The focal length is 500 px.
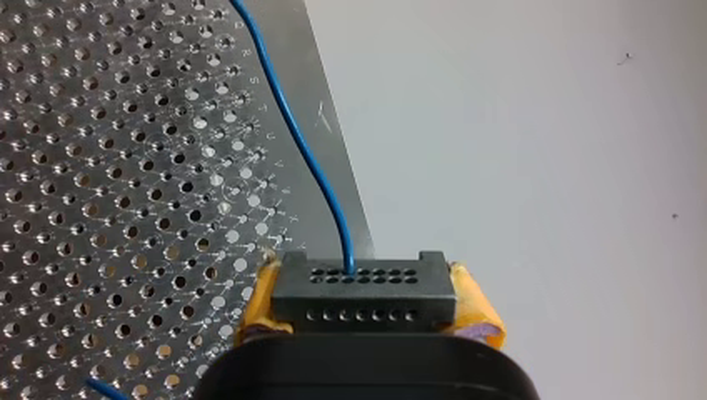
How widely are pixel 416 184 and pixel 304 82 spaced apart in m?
0.111

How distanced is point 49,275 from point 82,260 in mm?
20

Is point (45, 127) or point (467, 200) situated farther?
point (467, 200)

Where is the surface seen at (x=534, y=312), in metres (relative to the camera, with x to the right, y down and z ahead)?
(0.140, 0.077, 0.393)

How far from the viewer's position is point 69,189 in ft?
1.045

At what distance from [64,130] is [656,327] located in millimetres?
470

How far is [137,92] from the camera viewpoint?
13.06 inches

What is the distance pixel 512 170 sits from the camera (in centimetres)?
39.6

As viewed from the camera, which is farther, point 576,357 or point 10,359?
point 576,357

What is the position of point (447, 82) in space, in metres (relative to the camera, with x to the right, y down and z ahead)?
(0.071, -0.102, 0.388)

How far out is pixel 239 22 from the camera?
34.9 cm

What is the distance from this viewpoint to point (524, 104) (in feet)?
1.316

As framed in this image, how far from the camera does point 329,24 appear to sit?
370mm

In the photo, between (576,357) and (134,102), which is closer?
(134,102)

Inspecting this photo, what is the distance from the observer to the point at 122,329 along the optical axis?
32.2 centimetres

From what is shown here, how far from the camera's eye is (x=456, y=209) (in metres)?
0.384

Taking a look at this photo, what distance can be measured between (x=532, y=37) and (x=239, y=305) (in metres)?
0.308

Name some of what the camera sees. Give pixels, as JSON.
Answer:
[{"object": "black connector", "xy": [364, 289]}, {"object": "blue cable", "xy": [295, 135]}]
